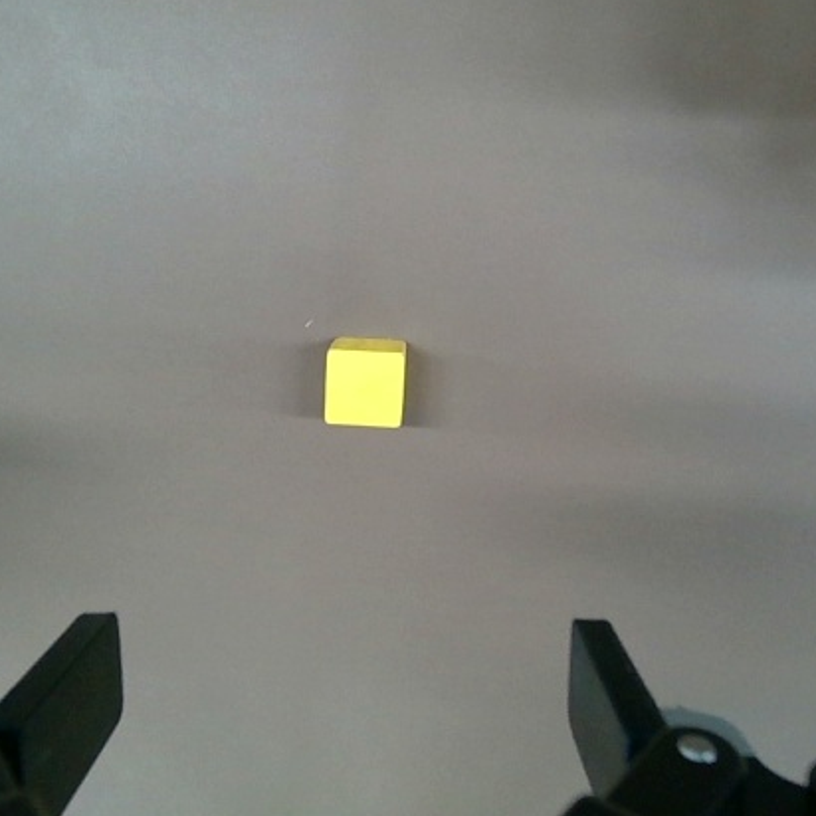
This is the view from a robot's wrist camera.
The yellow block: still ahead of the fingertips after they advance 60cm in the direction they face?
no
